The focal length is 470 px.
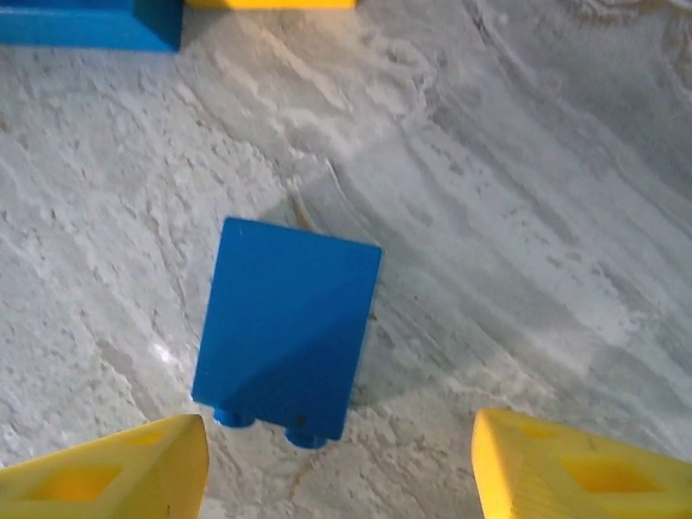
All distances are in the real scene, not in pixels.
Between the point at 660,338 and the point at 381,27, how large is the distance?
8.7cm

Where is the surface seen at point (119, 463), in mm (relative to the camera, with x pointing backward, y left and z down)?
(-70, 35, 31)

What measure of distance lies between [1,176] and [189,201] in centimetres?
5.1

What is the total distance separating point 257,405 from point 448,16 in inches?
3.53

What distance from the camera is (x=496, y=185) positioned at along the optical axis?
0.098m

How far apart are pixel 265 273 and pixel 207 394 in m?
0.027

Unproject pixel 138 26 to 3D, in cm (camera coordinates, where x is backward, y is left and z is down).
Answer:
(-9.4, 4.3, -4.8)

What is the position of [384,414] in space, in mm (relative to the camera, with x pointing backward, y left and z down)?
(-103, -8, 34)

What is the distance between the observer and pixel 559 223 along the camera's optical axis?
97mm

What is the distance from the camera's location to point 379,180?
0.101 m

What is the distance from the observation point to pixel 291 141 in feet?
0.340

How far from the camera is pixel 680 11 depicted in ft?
0.303

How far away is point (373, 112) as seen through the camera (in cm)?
10.1

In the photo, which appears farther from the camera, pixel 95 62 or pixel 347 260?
pixel 95 62

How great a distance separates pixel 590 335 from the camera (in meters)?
0.096

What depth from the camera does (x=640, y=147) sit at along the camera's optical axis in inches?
3.70

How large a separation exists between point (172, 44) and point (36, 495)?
3.60 inches

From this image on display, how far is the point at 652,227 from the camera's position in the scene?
0.094 m

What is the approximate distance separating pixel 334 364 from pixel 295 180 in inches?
1.64
